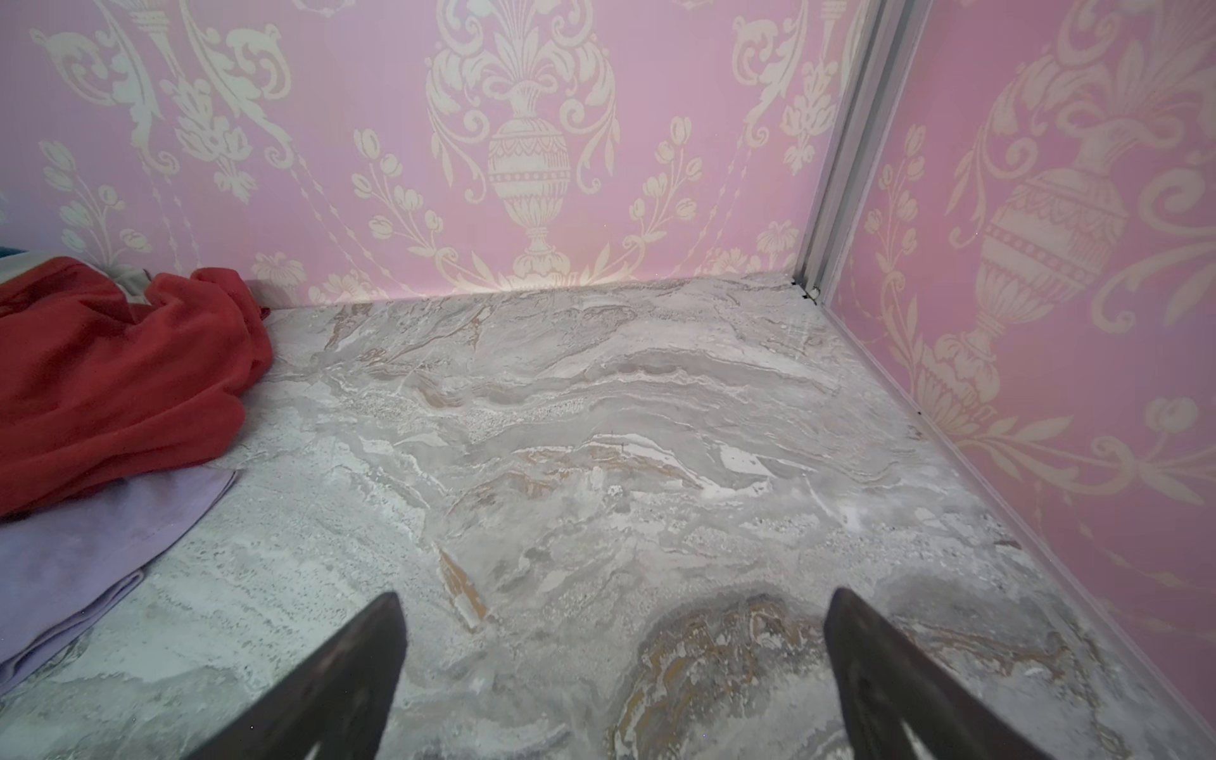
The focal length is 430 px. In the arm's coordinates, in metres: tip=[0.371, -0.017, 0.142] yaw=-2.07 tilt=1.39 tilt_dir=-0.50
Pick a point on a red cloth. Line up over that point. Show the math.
Red cloth: at (124, 381)
Spot straight below the gripper: below the picture
Error right in the picture ~ -0.300 m
Error up in the picture ~ 0.166 m
Picture right, in the arm's axes = (cos(yaw), sin(yaw)) = (cos(-2.07), sin(-2.07)) = (-0.479, -0.878)
Picture up, in the arm's axes = (-sin(yaw), cos(yaw)) = (0.878, -0.479)
Move = error right * picture right + error up * picture up = -0.300 * (-0.479, -0.878) + 0.166 * (0.878, -0.479) = (0.289, 0.184) m
New position = tip + move = (0.371, -0.017) + (0.289, 0.184) = (0.660, 0.167) m
Length of the move = sqrt(0.289**2 + 0.184**2) = 0.343 m
Lined up before moving (within 0.02 m)? 0.343 >= 0.02, so no
